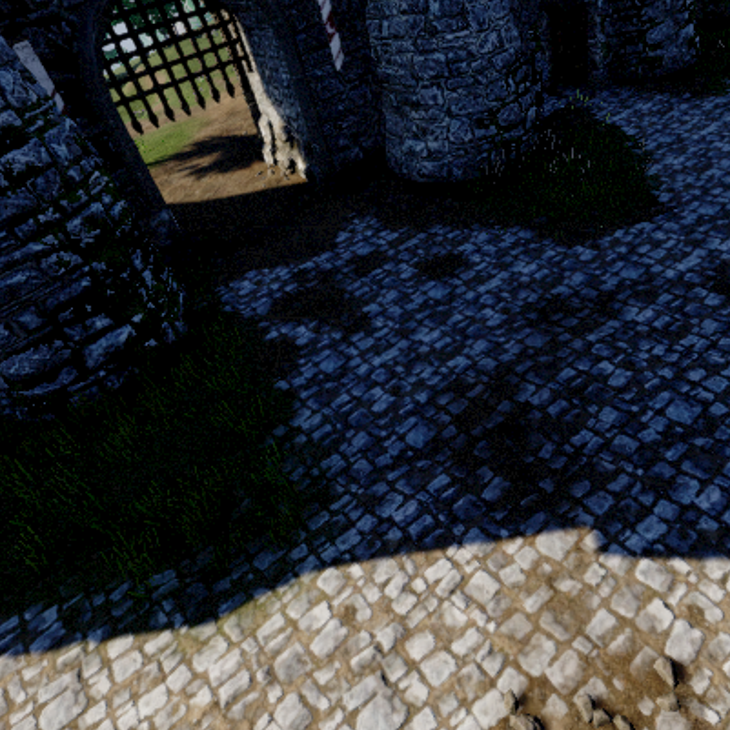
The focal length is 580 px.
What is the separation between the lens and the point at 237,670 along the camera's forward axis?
7357 millimetres

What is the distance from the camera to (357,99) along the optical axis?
1714 centimetres

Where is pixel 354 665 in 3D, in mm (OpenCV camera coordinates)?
(-67, 3329, 6967)

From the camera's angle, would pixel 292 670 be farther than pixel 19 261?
No

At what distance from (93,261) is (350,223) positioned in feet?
21.1

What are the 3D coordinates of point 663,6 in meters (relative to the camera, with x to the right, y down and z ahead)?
(9.52, -11.45, 16.61)

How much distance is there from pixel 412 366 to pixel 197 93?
1214cm

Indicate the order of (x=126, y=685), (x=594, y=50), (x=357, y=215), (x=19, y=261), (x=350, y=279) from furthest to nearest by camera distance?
1. (x=594, y=50)
2. (x=357, y=215)
3. (x=350, y=279)
4. (x=19, y=261)
5. (x=126, y=685)

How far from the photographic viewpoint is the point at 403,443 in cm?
939

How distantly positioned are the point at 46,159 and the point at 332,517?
7828 millimetres

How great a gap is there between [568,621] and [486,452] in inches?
104

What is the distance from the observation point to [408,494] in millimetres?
8479

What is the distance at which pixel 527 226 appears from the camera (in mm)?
13124

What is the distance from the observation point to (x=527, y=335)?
1027 centimetres

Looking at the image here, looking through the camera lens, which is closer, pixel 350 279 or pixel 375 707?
pixel 375 707

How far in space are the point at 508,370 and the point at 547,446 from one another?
1.72m

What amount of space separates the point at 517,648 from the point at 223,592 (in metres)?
3.96

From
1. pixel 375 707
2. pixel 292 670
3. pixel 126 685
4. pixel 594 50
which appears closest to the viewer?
pixel 375 707

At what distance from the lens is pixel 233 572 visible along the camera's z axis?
8.61 metres

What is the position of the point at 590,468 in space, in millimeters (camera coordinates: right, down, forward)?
(3115, 1388, 7829)

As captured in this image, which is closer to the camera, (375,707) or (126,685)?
(375,707)

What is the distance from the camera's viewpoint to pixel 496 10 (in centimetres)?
1325

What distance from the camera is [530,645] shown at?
21.4 ft
